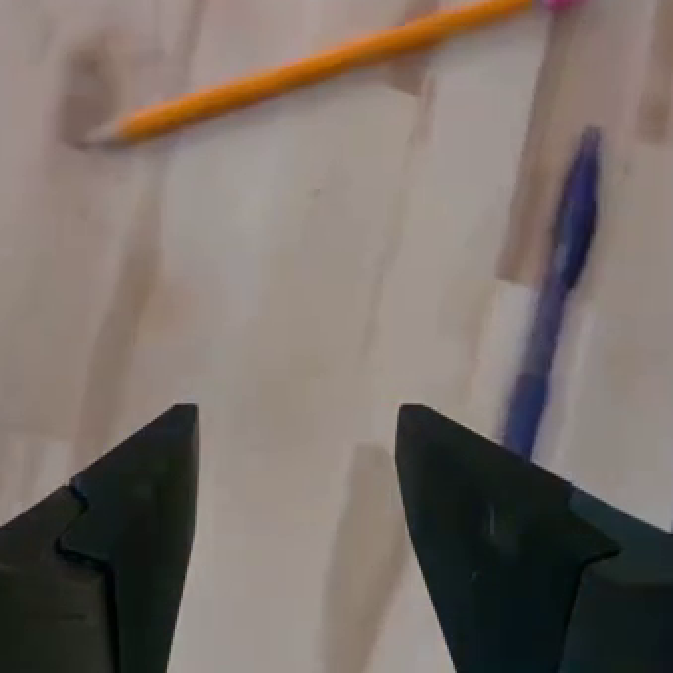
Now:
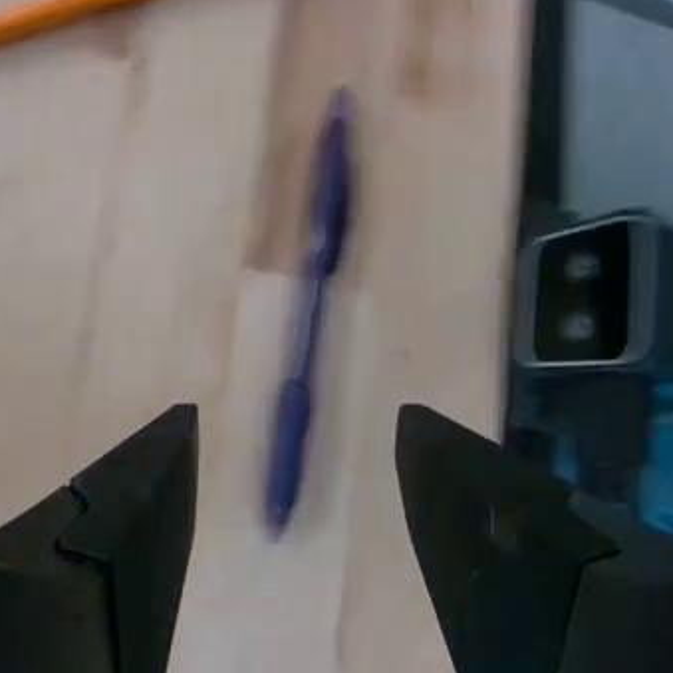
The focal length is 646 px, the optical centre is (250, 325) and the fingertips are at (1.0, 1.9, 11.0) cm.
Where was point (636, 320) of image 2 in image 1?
out of view
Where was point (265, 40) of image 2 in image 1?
[529, 82]
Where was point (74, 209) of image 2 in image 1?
[367, 222]
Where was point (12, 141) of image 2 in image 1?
[325, 162]
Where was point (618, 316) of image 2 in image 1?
out of view
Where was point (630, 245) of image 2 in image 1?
out of view
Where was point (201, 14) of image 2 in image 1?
[478, 58]
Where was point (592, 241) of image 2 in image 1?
out of view
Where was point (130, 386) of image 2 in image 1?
[400, 374]
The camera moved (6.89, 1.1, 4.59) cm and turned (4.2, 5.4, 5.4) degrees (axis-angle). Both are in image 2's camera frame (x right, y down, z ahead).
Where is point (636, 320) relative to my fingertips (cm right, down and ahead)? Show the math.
In image 1: out of view, so can't triangulate
Depth by eye ≈ 17.3 cm
Right of the camera ≈ 10.5 cm
Down from the camera ≈ -0.1 cm
Offset = (right, down, depth) - fingertips = (10.5, -0.1, 17.3) - (1.0, 1.9, 11.0) = (9.5, -2.0, 6.3) cm
Between the fingers? no
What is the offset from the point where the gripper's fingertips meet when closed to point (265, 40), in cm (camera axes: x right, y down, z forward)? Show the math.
In image 1: (529, 82)
Lens distortion: small
With the camera's turn undone = (529, 82) rotated by (-4.2, -5.4, -5.4) degrees = (433, 121)
Shift in x = 433 - 265 = 168 px
Pixels from centre = 433 - 250 = 183 px
Depth = (focal length · move right - pixels from centre · move ahead) / shift = (646 · 6.89 - 183 · 4.59) / 168 = (4450.94 - 839.97) / 168 = 3610.97 / 168 = 21.5 cm
Right of the camera = (x - centre x) · depth / focal length = (265 - 250) · 21.5 / 646 = 0.5 cm
Down from the camera = (y - centre y) · depth / focal length = (40 - 325) · 21.5 / 646 = -9.5 cm
Offset = (right, down, depth) - fingertips = (0.5, -9.5, 21.5) - (1.0, 1.9, 11.0) = (-0.5, -11.4, 10.5) cm
Between the fingers? no
